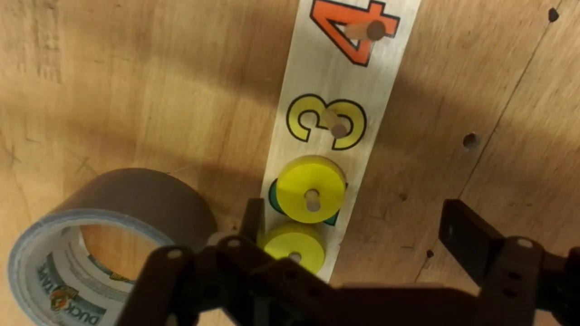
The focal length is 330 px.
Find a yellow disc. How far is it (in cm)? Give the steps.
Pixel: (311, 173)
Endpoints: (276, 189), (345, 189)
Span in the image = 345 - 276 = 69 px
True span ≈ 3.8 cm
Depth = focal length · true span / span in the image = 330 · 3.8 / 69 = 18.2 cm
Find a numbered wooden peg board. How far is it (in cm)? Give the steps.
Pixel: (341, 68)
Endpoints: (277, 109), (374, 141)
Span in the image = √((374 - 277)² + (141 - 109)²) = 102 px
True span ≈ 5.7 cm
Depth = focal length · true span / span in the image = 330 · 5.7 / 102 = 18.4 cm
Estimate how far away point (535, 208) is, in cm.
20.4
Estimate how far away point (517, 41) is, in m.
0.167
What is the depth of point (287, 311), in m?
0.083
